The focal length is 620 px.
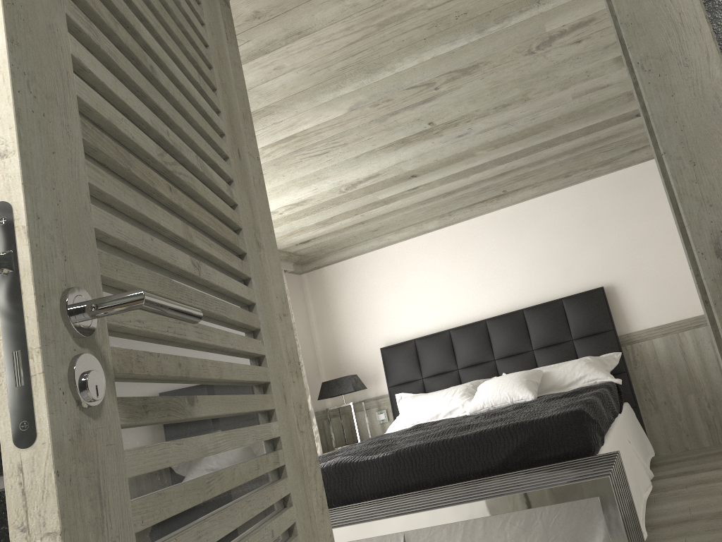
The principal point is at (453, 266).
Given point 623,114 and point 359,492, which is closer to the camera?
point 359,492

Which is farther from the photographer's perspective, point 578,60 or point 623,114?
point 623,114

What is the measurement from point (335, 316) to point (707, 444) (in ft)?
13.0

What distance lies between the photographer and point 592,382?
17.0ft

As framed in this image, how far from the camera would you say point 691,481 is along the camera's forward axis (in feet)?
14.5

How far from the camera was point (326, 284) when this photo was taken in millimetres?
6957

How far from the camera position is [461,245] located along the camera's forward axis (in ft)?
21.3

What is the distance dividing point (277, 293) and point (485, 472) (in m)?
1.88

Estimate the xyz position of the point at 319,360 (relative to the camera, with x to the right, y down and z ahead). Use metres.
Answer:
(-1.50, 1.06, 6.88)

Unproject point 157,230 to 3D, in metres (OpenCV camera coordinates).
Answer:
(-0.51, -0.06, 1.07)

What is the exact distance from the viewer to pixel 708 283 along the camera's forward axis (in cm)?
114

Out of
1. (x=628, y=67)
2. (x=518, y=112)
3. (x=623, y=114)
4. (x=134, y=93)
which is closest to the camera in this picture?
(x=134, y=93)

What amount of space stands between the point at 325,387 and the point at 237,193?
5.00m

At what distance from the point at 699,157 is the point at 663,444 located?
16.6 feet

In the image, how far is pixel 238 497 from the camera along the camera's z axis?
1.17m

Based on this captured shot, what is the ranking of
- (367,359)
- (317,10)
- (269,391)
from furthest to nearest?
(367,359)
(317,10)
(269,391)

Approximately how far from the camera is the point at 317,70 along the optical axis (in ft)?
10.6

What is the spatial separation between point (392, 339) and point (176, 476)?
18.8 feet

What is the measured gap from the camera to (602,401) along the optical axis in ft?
12.9

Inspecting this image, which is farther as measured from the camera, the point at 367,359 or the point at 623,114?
the point at 367,359

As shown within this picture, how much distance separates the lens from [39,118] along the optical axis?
0.75 meters

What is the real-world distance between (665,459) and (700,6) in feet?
16.3

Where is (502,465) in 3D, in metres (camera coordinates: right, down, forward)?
(0.25, 1.03, 3.19)
